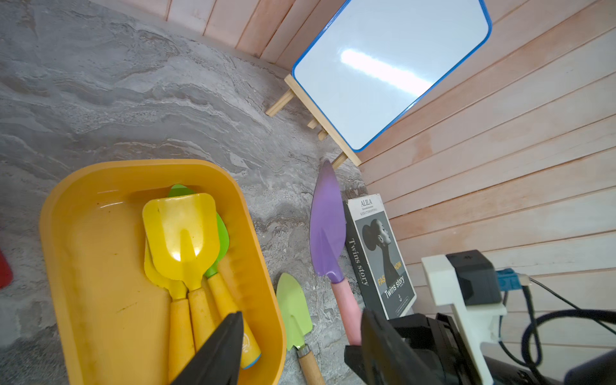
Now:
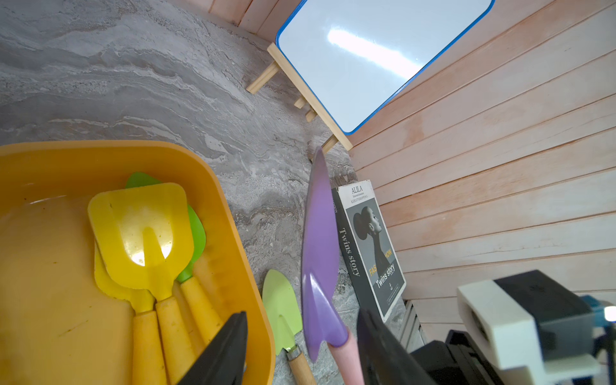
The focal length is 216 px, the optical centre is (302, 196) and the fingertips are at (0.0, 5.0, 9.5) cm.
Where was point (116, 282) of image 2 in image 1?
[159, 272]
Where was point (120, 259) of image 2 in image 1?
[162, 254]
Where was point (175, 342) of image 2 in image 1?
[202, 325]
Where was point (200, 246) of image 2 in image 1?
[224, 248]
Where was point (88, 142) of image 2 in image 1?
[143, 161]
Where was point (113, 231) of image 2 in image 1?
[159, 231]
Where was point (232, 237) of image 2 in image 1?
[252, 240]
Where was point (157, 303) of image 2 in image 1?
[189, 292]
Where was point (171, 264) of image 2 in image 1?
[200, 261]
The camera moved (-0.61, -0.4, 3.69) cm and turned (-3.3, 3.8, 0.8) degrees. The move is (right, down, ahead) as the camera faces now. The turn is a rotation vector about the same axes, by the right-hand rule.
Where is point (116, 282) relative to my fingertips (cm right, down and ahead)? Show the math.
In image 1: (159, 272)
Lens distortion: small
Corrected for the turn = (159, 272) rotated by (3.3, -3.8, -0.8) degrees = (142, 264)
Shift in x = 142 - 116 = 26 px
Pixels from centre = 142 - 302 = -160 px
Depth = (focal length × move right - pixels from centre × move ahead) / shift = (216 × (-0.61) - (-160) × 3.69) / 26 = (-131.76 - (-590.4)) / 26 = 458.64 / 26 = 17.6 cm
Right of the camera ≈ -15.2 cm
Down from the camera ≈ 6.5 cm
Offset = (right, down, depth) - fingertips = (-15.2, 6.5, 17.6) - (0.0, 5.0, 9.5) = (-15.2, 1.5, 8.1) cm
Between the fingers? no
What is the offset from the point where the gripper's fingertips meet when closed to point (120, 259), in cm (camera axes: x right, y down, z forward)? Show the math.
In image 1: (162, 254)
Lens distortion: small
Corrected for the turn = (162, 254) rotated by (3.3, -3.8, -0.8) degrees = (144, 245)
Shift in x = 144 - 120 = 24 px
Pixels from centre = 144 - 302 = -158 px
Depth = (focal length × move right - pixels from centre × move ahead) / shift = (216 × (-0.61) - (-158) × 3.69) / 24 = (-131.76 - (-583.02)) / 24 = 451.26 / 24 = 18.8 cm
Right of the camera ≈ -15.9 cm
Down from the camera ≈ 5.1 cm
Offset = (right, down, depth) - fingertips = (-15.9, 5.1, 18.8) - (0.0, 5.0, 9.5) = (-15.9, 0.1, 9.3) cm
Between the fingers? no
